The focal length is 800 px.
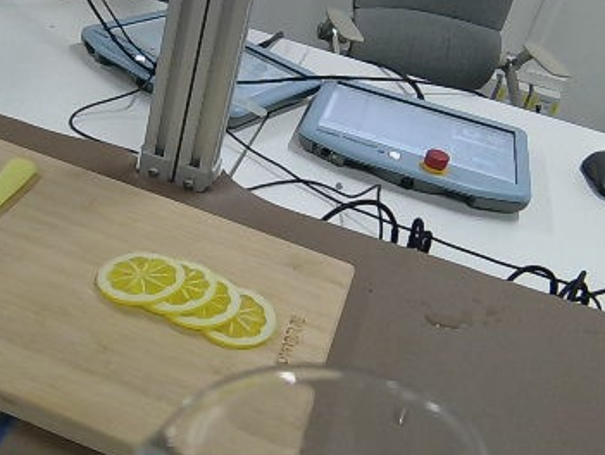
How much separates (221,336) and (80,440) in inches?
4.45

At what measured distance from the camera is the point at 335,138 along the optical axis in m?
1.008

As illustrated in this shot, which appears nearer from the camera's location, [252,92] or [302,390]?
[302,390]

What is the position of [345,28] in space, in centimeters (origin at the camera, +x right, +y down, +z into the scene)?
(9.9, -46.1, 184.2)

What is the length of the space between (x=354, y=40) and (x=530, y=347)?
1.278 m

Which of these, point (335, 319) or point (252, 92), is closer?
point (335, 319)

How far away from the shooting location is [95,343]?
1.593ft

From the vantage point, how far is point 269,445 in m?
0.149

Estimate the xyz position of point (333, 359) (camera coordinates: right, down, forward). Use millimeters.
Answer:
(21, 91, 555)

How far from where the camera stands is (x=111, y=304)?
518 millimetres

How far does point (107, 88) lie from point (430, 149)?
1.407 ft

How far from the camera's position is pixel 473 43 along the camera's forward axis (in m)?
2.052

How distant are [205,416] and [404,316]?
19.00 inches

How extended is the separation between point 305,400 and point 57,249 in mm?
433

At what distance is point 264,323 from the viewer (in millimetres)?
536

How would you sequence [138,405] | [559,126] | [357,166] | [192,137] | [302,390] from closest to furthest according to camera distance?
[302,390]
[138,405]
[192,137]
[357,166]
[559,126]

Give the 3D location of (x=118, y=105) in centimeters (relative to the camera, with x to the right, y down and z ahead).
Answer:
(-23.6, -15.5, 99.9)

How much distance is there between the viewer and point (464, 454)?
13.1 cm

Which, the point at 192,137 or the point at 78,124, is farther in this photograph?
the point at 78,124

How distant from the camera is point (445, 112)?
1.153 metres

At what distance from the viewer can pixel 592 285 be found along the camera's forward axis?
924 millimetres

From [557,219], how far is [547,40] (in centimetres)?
160.9

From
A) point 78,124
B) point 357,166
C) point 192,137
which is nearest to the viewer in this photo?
point 192,137
